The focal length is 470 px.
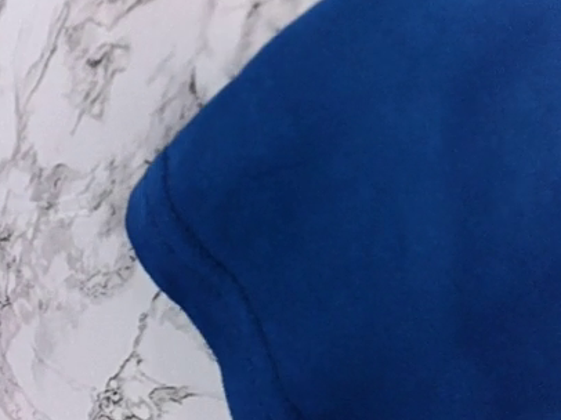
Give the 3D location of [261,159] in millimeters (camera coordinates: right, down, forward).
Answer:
(-3, -9, 88)

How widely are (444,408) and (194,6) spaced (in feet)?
0.312

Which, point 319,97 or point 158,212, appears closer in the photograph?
point 319,97

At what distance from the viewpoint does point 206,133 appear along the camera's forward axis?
95 mm

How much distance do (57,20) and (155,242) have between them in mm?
82

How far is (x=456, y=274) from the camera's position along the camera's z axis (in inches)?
2.74

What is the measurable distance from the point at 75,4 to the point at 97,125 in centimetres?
3.9

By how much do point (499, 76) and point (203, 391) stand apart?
98mm

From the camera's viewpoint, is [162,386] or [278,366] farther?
[162,386]

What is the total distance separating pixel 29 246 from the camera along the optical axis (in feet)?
0.521

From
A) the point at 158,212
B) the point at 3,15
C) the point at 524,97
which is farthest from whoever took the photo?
the point at 3,15

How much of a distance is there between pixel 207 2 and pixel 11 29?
104mm

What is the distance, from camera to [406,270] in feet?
0.245

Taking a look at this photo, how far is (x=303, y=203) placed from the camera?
0.277 ft

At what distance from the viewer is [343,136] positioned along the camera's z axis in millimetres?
78

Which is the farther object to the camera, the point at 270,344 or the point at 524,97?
the point at 270,344

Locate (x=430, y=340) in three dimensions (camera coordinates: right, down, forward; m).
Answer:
(0.025, 0.022, 0.074)

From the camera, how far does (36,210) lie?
15.1 centimetres

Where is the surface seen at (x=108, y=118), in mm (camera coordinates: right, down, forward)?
(-46, -24, 119)

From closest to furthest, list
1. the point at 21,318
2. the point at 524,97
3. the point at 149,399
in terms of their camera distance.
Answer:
the point at 524,97 → the point at 149,399 → the point at 21,318

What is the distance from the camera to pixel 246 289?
3.78 inches

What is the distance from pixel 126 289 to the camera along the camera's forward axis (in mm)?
125

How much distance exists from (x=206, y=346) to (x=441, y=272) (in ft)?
0.204
